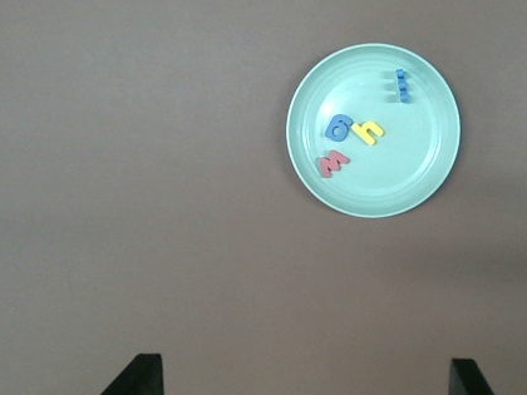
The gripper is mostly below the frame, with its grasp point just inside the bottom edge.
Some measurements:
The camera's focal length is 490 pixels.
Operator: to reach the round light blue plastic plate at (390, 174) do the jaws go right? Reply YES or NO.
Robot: YES
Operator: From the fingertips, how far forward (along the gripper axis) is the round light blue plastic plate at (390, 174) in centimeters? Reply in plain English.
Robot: The gripper's remaining advance to be level with the round light blue plastic plate at (390, 174) is 42.9 centimeters.
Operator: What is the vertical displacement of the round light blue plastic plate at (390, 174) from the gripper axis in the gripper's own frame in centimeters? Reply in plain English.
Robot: In the end effector frame, the vertical misalignment between the approach axis and the round light blue plastic plate at (390, 174) is 5.3 centimeters up.
